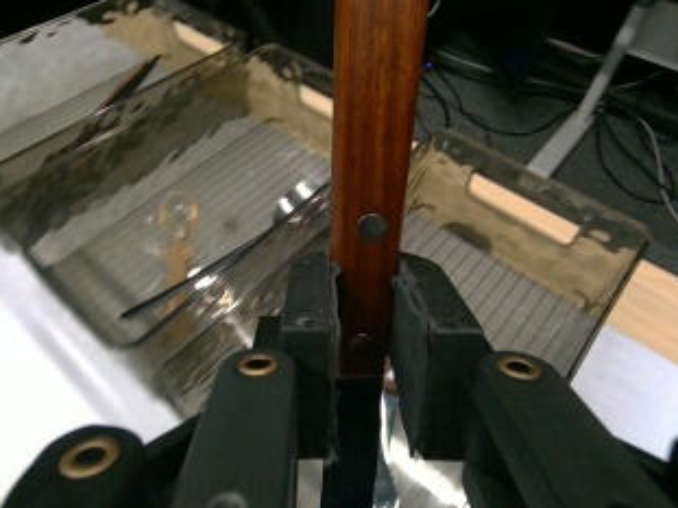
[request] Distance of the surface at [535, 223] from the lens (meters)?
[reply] 0.343 m or so.
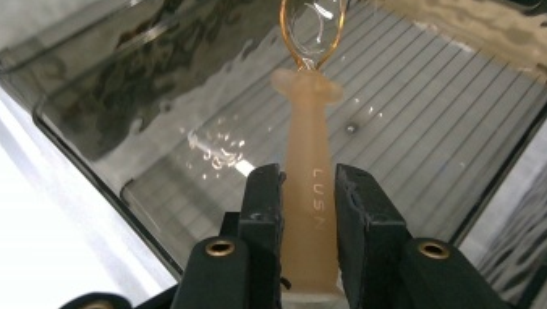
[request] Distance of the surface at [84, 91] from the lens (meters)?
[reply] 0.156 m or so.
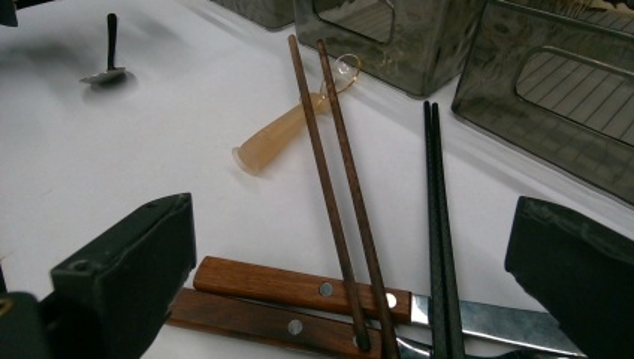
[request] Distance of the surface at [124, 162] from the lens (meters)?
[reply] 0.218 m or so.
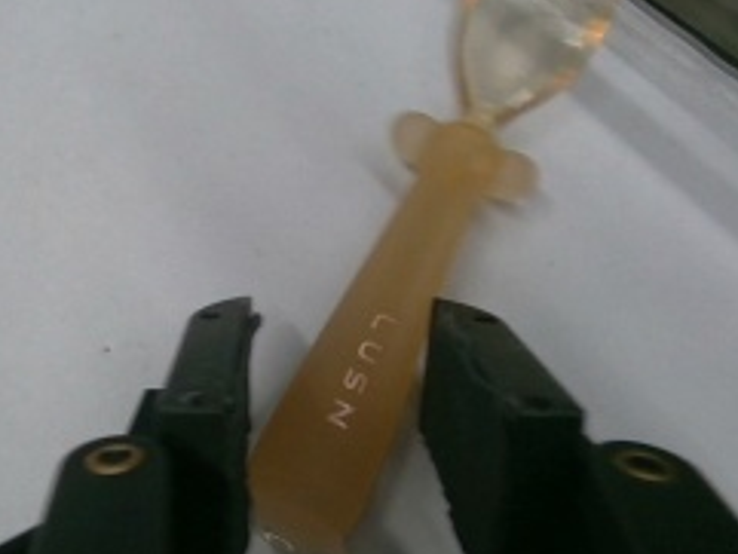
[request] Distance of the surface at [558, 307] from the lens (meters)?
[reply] 0.122 m or so.
